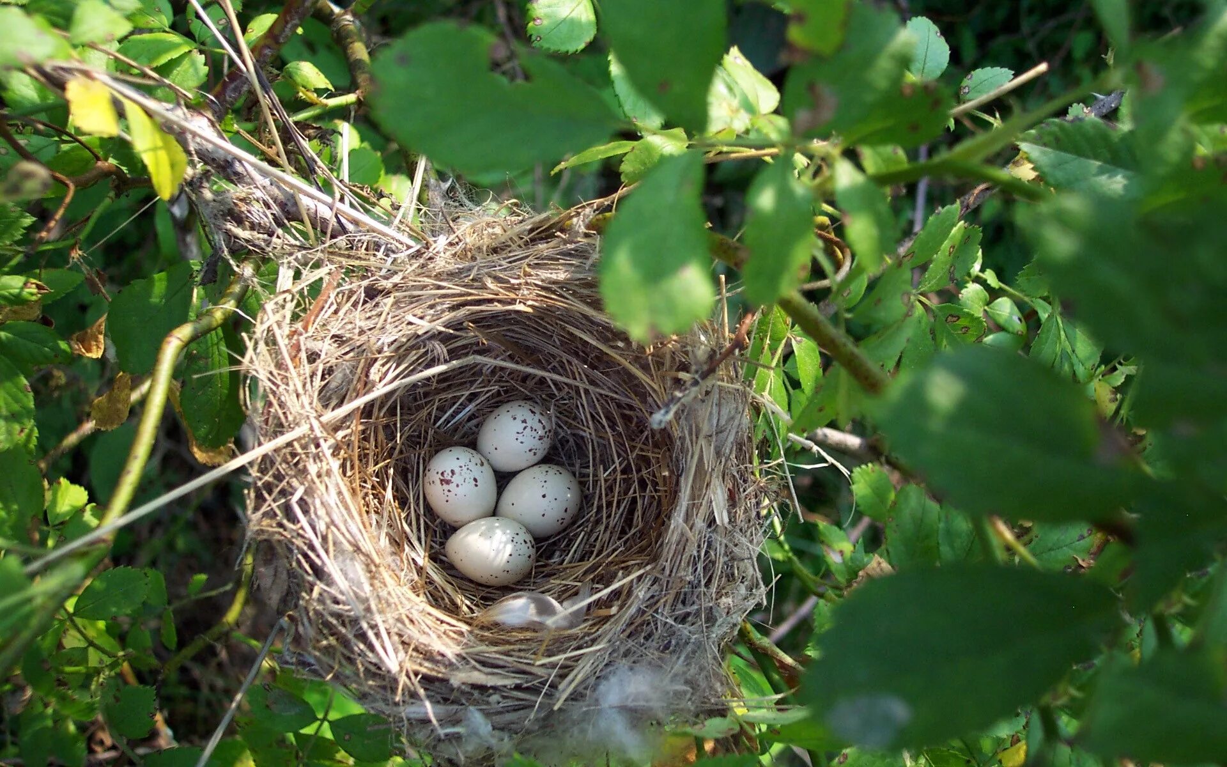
[request] Determine whether the white speckled egg at (492, 551) is narrower than 0.96 inches. Answer yes or no.
[reply] yes
[request] Looking at the cluster of eggs, how wide is it?
[reply] Best guess: 1.2 inches.
[request] depth of the cluster of eggs
[reply] Roughly 8.9 inches from the viewpoint.
[request] Camera distance of the white speckled egg at (492, 551)?
[reply] Roughly 8.3 inches from the viewpoint.
[request] How much distance lies between the white speckled egg at (492, 551) and the cluster of eggs at (510, 511), point to point?
[reply] Estimated: 0.6 inches.
